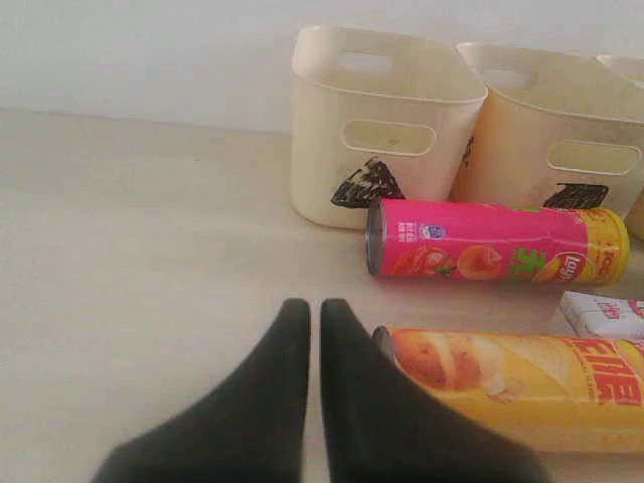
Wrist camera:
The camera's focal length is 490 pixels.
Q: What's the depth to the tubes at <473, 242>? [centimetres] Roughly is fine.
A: Approximately 40 cm.
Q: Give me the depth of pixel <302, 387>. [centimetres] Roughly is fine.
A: Depth: 8 cm.
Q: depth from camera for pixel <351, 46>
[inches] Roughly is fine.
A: I'd say 24 in.
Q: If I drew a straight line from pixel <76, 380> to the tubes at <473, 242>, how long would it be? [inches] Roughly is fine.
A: About 12 in, straight-line.
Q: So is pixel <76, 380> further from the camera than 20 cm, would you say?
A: yes
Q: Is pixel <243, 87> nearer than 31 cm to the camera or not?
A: no
